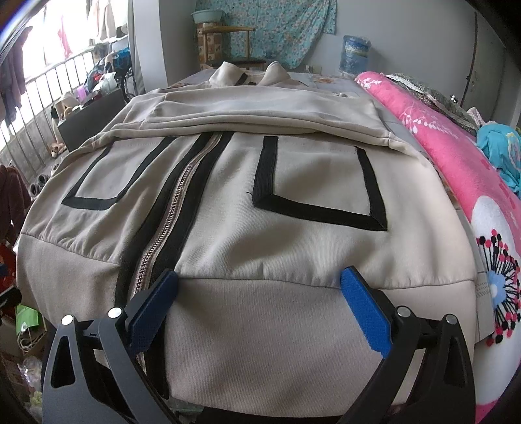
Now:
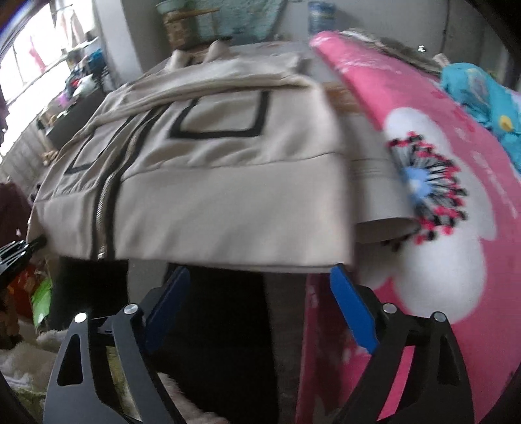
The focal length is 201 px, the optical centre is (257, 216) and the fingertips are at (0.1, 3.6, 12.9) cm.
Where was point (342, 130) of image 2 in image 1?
[468, 243]
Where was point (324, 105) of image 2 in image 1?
[443, 195]
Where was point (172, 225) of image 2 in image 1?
[291, 378]
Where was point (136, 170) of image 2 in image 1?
[212, 267]
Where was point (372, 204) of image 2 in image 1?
[479, 325]
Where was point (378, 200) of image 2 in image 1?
[483, 321]
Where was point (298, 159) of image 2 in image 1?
[443, 284]
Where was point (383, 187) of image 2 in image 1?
[486, 306]
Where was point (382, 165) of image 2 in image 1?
[485, 280]
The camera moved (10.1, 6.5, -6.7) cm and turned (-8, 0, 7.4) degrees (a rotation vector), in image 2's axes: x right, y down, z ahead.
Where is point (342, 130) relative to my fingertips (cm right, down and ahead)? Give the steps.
Same point in image 1: (468, 243)
Lens distortion: too large to triangulate
Estimated depth ≈ 16.2 cm
Right of the camera ≈ 7.8 cm
Down from the camera ≈ -7.9 cm
From the fingertips = (right, down, depth) - fingertips = (7.8, -7.9, 16.2) - (0.1, 3.6, 12.9) = (7.7, -11.5, 3.3) cm
If I closed now, would that point be between the fingertips? no
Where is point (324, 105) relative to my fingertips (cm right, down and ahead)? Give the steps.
Same point in image 1: (443, 195)
Lens distortion: too large to triangulate
Estimated depth ≈ 18.7 cm
Right of the camera ≈ 7.3 cm
Down from the camera ≈ -12.1 cm
From the fingertips = (right, down, depth) - fingertips = (7.3, -12.1, 18.7) - (0.1, 3.6, 12.9) = (7.2, -15.7, 5.8) cm
If I closed now, would that point be between the fingertips? no
